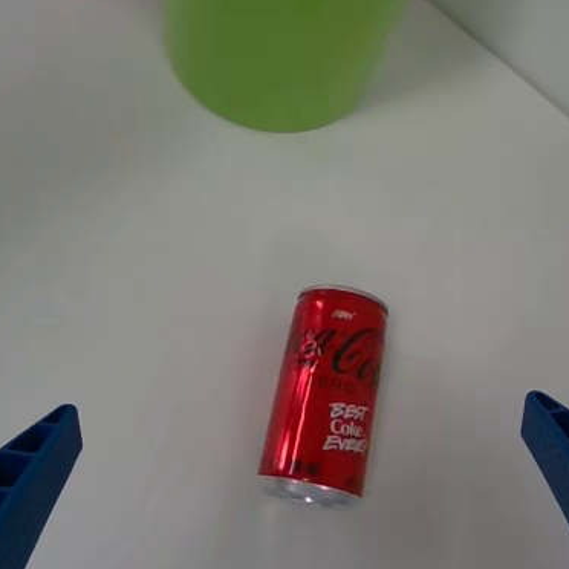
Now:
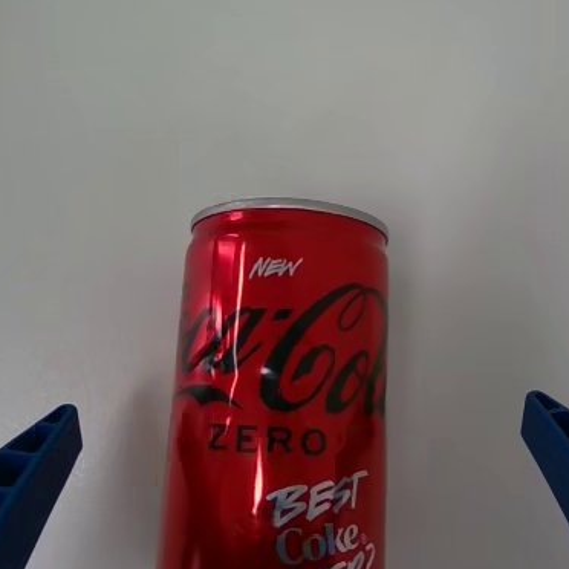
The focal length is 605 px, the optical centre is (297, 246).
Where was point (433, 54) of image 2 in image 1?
[419, 232]
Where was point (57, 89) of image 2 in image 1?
[229, 215]
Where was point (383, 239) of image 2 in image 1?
[386, 313]
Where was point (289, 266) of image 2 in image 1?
[349, 315]
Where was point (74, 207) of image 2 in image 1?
[231, 275]
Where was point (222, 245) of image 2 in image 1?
[318, 302]
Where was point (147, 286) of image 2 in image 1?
[263, 321]
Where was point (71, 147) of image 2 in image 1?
[233, 245]
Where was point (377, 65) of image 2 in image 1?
[389, 232]
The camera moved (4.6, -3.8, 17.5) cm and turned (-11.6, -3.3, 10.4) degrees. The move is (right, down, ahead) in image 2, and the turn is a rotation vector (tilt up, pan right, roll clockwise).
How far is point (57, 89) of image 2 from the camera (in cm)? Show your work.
Match in image 1: (229, 215)
Lens distortion: small
Without the rotation = (229, 215) rotated by (11.6, 3.3, -10.4) degrees = (247, 100)
Shift in x = 247 - 57 = 190 px
Pixels from centre = 247 - 297 = -50 px
Depth = (focal length × move right - pixels from centre × move ahead) / shift = (605 × 4.6 - (-50) × 17.5) / 190 = (2783 - (-875)) / 190 = 3658 / 190 = 19.3 cm
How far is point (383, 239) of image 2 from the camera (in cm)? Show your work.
Match in image 1: (386, 313)
Lens distortion: small
Without the rotation = (386, 313) rotated by (11.6, 3.3, -10.4) degrees = (422, 170)
Shift in y = 170 - 239 = -69 px
Pixels from centre = 170 - 246 = -76 px
Depth = (focal length × move down - pixels from centre × move ahead) / shift = (605 × (-3.8) - (-76) × 17.5) / (-69) = (-2299 - (-1330)) / (-69) = -969 / (-69) = 14.0 cm
